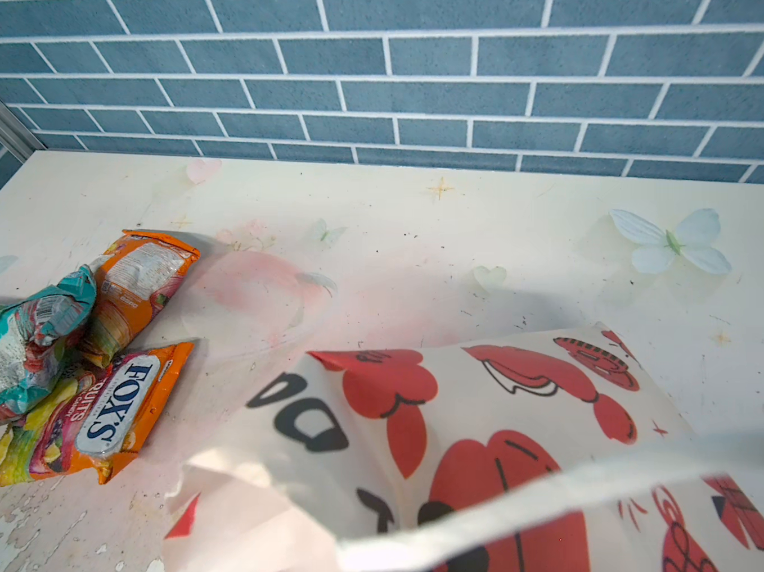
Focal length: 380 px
**Roughly how long would you say the orange candy packet at x=140, y=273 is?**
0.133 meters.

**How about the orange candy packet at x=140, y=273, does it exceed 0.064 meters across?**
Yes.

**Please report the distance between the lens and the orange candy packet at x=140, y=273.**
0.393 meters.

